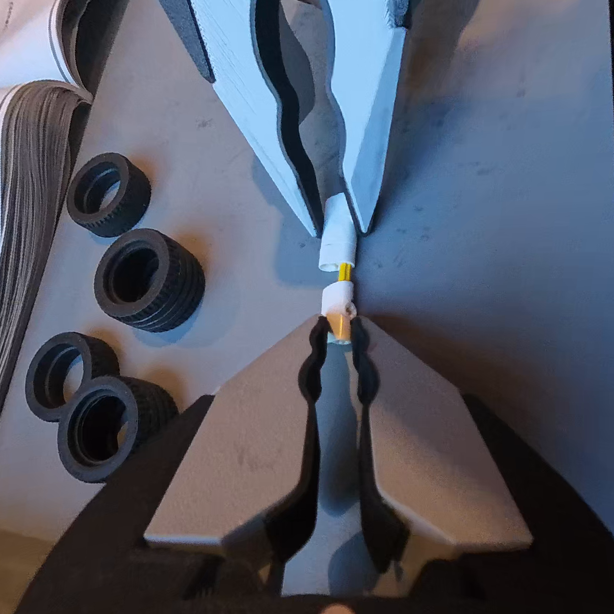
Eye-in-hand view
Operator: Along the viewing direction, how far away is the sleeve seen at column 337, row 237? A rough figure will do.
Robot: 16 centimetres.
Operator: Along the viewing direction, how far away is the axle seen at column 344, row 270? A rough figure will do.
Robot: 16 centimetres.
Operator: Along the viewing direction, how far away is the surface at column 299, row 439? A rough figure will do.
Robot: 8 centimetres.
